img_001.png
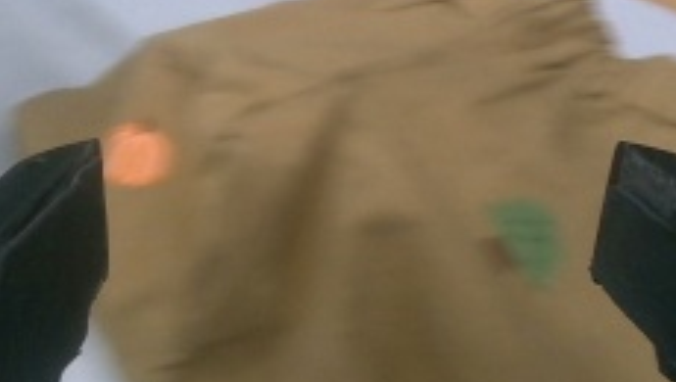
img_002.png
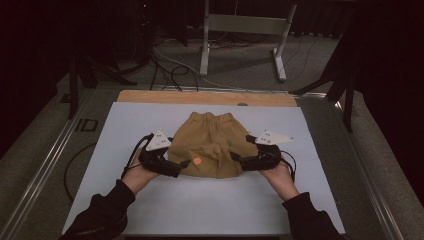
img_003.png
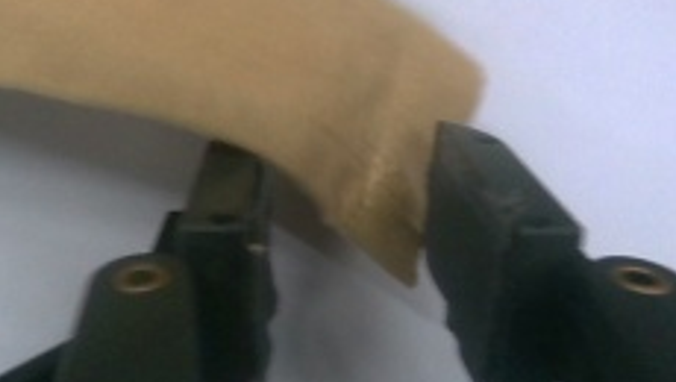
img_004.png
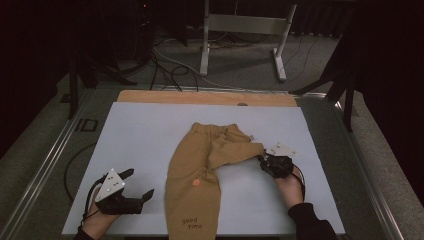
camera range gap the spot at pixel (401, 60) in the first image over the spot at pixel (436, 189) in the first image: 2 inches
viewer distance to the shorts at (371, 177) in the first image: 10 inches
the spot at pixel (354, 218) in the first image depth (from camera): 9 inches
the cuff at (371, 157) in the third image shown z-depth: 4 inches
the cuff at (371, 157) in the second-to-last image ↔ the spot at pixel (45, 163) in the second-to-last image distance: 3 inches
